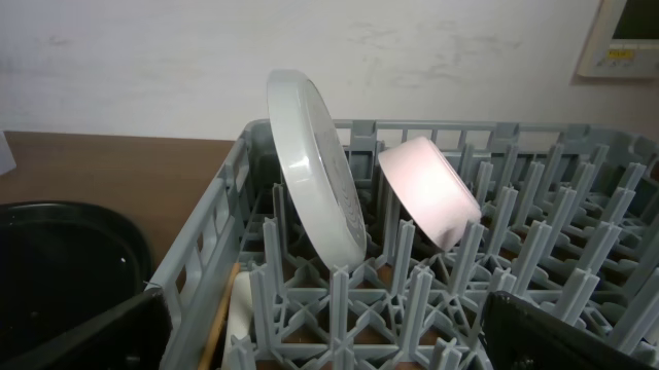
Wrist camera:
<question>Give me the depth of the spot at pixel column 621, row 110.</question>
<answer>It's 0.564 m away.</answer>
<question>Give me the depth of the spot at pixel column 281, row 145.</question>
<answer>It's 0.211 m away.</answer>
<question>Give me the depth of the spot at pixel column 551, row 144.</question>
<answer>It's 0.480 m away.</answer>
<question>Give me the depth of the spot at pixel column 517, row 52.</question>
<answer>It's 0.535 m away.</answer>
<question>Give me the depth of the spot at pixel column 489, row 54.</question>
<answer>It's 0.539 m away.</answer>
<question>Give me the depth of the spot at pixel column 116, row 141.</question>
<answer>It's 0.638 m away.</answer>
